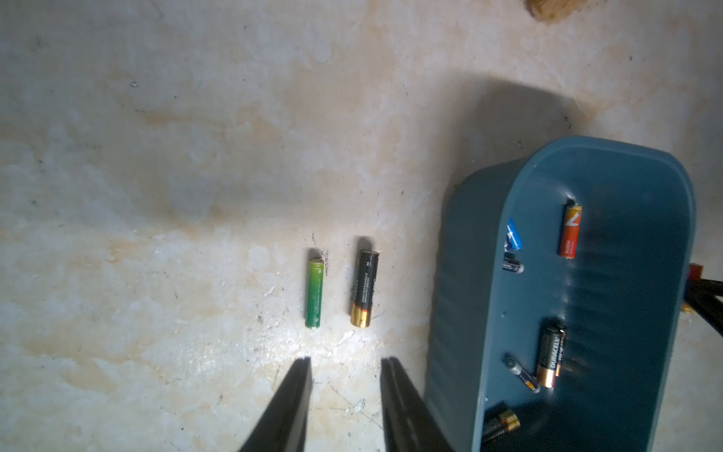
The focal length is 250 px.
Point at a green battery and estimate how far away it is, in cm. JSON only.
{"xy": [314, 283], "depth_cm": 16.4}
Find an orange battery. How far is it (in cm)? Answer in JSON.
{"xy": [573, 211], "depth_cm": 21.5}
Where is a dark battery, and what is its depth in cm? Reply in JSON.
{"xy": [367, 262], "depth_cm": 16.8}
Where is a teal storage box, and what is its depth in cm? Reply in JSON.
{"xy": [613, 290], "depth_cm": 20.7}
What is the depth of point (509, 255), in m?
0.21
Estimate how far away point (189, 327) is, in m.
0.16
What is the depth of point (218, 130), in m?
0.15
